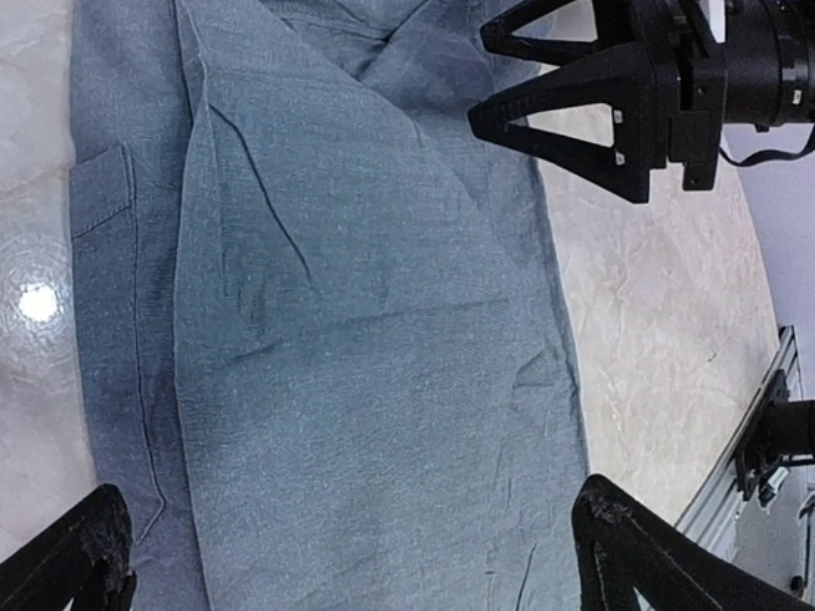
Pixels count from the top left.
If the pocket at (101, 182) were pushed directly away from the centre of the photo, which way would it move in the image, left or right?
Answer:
left
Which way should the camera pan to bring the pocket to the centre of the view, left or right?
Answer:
left
